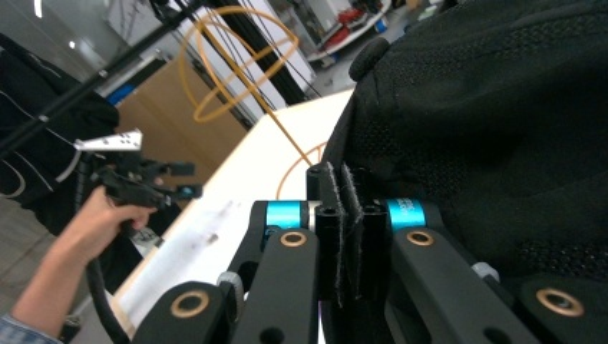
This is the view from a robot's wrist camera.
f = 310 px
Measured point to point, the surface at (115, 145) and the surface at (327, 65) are 2.7 meters apart.
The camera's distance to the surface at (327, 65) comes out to 2.8 meters.
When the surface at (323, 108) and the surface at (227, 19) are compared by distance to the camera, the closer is the surface at (323, 108).
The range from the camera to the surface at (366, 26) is 2.7 meters.
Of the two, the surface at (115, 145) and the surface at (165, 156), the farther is the surface at (165, 156).
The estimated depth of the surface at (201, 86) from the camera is 2.0 meters.
